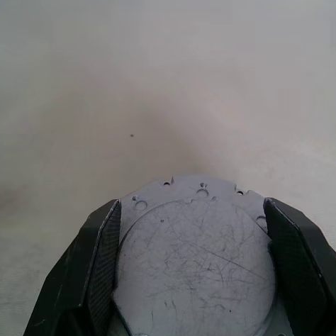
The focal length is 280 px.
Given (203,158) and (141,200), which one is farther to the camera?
(203,158)

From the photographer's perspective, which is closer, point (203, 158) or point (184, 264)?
point (184, 264)

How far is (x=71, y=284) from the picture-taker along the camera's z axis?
6.5cm

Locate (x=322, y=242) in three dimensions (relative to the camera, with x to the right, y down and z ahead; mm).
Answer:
(41, 20, 74)

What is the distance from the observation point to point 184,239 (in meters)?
0.09

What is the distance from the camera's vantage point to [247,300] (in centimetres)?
8.0

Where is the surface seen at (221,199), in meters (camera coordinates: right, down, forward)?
(0.020, 0.012, 0.104)

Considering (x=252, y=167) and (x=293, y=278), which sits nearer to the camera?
(x=293, y=278)

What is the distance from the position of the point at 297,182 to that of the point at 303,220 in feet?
0.26

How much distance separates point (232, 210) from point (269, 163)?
0.242 ft

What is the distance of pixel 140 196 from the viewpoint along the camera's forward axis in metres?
0.11

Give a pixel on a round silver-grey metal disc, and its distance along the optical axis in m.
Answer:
(193,260), 0.088 m

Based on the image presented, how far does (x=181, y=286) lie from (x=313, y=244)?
3.8 cm

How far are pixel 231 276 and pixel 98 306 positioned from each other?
1.57 inches

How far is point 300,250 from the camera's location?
0.07 m

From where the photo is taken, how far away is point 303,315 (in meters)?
0.07

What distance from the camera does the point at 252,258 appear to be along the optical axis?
0.09 m

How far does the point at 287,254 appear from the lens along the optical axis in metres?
0.08
